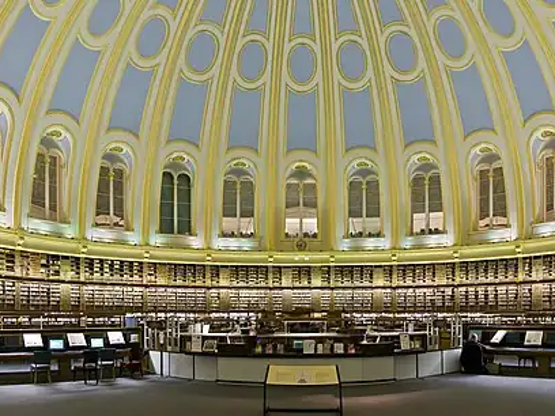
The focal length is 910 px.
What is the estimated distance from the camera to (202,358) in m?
15.3

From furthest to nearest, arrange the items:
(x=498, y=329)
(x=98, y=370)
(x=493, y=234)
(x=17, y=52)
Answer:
1. (x=493, y=234)
2. (x=17, y=52)
3. (x=498, y=329)
4. (x=98, y=370)

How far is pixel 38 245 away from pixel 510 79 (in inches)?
608

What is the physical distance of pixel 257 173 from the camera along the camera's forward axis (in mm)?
32557

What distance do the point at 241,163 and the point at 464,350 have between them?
16942 millimetres

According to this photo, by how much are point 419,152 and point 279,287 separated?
6.92 m

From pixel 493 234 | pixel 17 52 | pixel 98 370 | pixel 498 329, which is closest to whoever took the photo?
pixel 98 370

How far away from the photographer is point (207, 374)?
49.9ft

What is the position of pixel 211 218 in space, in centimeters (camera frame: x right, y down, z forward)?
(-233, 36, 3244)

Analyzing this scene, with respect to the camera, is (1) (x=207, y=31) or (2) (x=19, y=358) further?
(1) (x=207, y=31)

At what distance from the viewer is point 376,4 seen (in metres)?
27.8

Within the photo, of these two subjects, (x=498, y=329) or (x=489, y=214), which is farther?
(x=489, y=214)

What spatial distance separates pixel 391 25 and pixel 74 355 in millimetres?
16744

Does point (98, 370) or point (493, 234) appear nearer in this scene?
point (98, 370)

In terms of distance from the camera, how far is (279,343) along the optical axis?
15746mm

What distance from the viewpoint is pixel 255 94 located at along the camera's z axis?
102 feet

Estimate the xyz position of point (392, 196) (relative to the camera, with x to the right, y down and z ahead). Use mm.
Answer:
(4051, -407, 32100)

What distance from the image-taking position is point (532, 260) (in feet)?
96.2

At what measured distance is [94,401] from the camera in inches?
482

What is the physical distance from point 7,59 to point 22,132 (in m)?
2.51

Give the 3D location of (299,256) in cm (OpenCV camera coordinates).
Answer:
(80, 172, 3252)

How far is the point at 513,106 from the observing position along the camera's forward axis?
2839 cm

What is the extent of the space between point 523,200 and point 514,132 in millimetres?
2319
